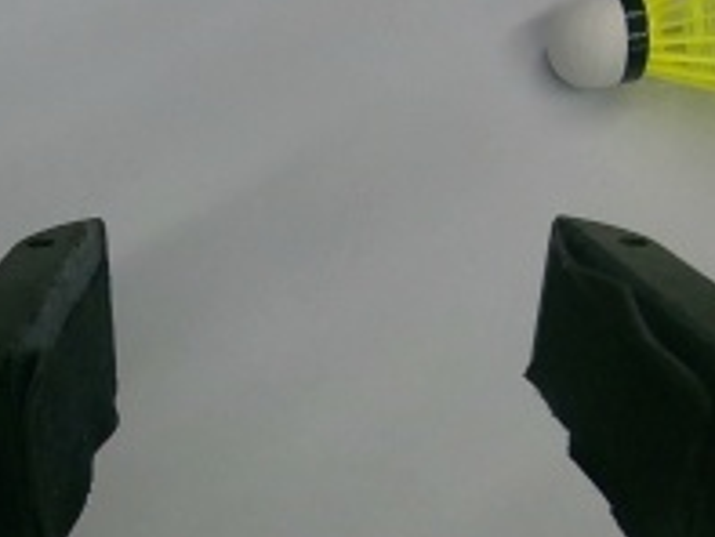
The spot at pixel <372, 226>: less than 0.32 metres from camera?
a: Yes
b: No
a
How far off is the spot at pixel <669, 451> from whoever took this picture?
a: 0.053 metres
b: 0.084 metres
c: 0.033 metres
b
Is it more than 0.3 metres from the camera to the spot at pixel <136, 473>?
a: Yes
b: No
b
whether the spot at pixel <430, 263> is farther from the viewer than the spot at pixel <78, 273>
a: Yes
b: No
a
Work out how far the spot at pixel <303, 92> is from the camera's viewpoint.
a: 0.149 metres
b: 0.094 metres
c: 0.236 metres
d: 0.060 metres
c
